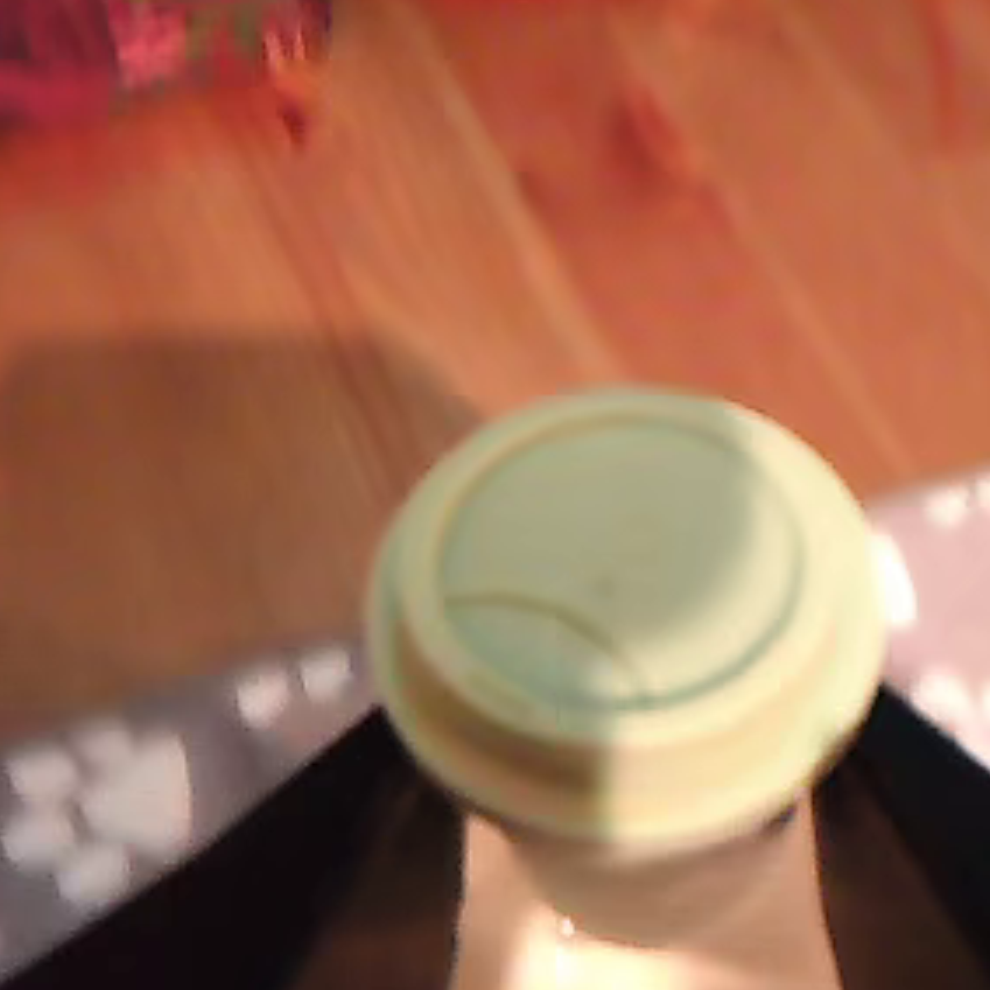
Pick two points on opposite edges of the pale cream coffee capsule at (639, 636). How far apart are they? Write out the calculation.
Actual size ~ 3.5 cm
Opposite edges: (467, 809), (821, 455)
Size in the image = sqrt((821 - 467)**2 + (809 - 455)**2) = 501 px
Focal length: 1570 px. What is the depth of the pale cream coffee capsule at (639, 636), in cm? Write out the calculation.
Distance = focal length * actual size / size in the image = 1570 * 3.5 / 501 = 11.0 cm
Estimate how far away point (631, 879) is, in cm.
10.7
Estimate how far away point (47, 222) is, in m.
0.364
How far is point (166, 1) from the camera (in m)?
0.371
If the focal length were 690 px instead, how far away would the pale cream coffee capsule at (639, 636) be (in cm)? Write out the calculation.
Distance = focal length * actual size / size in the image = 690 * 3.5 / 501 = 4.8 cm
